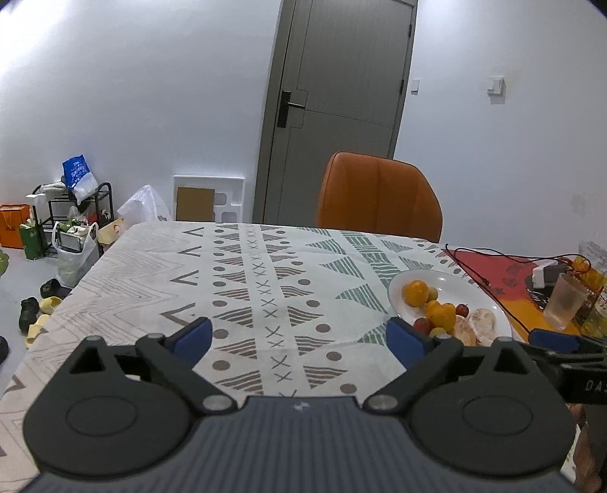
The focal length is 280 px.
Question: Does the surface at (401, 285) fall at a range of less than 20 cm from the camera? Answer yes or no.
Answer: No.

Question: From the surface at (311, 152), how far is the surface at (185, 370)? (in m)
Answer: ~1.796 m

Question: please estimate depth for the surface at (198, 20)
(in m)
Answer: The camera is 1.190 m from the surface at (198, 20).

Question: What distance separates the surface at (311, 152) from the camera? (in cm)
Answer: It's about 173.2 cm away.

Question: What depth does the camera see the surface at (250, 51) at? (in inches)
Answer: Estimated at 53.7 in.

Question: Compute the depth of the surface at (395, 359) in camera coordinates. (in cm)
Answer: 30.8 cm from the camera.

